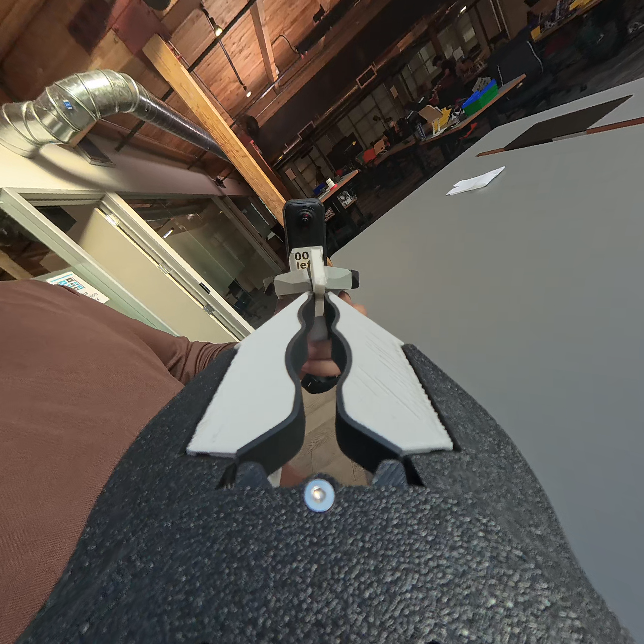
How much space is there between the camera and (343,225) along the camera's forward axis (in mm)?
4119

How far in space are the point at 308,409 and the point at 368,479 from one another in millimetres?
2116

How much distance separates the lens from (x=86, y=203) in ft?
8.293

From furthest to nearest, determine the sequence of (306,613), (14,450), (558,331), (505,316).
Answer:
1. (505,316)
2. (558,331)
3. (14,450)
4. (306,613)

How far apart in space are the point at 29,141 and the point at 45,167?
0.713 ft

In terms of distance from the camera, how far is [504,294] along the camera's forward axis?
36.3 centimetres

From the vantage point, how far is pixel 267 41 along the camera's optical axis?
4126mm

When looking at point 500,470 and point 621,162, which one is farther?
point 621,162

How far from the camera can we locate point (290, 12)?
4397 millimetres

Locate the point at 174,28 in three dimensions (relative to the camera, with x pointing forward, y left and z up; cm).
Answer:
(235.5, 128.2, 255.6)

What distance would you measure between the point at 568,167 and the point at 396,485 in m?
0.686

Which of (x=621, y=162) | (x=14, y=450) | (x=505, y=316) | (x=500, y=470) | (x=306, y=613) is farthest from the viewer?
(x=621, y=162)

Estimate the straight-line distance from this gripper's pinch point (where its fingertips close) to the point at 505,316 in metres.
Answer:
0.290

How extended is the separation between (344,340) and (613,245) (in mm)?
399

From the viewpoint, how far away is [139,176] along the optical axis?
3431 millimetres

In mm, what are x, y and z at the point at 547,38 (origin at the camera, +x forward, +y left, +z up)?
(3962, -3302, 4153)

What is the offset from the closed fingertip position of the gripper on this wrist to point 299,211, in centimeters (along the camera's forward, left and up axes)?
(13.5, 2.3, 10.3)

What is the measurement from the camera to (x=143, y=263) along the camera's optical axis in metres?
2.904

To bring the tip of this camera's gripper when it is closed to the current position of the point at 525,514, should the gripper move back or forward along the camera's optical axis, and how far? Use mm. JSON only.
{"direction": "back", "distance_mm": 100}

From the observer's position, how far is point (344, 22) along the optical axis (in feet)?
15.829

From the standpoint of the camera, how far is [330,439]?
1719 mm

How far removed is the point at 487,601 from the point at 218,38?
15.265 feet

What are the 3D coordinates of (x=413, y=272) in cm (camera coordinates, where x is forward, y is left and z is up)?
(56.9, -19.3, 10.4)

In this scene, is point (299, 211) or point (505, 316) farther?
point (505, 316)

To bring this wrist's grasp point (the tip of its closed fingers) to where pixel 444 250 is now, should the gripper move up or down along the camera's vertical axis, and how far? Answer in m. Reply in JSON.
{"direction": "up", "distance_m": 0.133}

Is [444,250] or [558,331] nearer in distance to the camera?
[558,331]

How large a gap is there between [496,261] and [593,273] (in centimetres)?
13.3
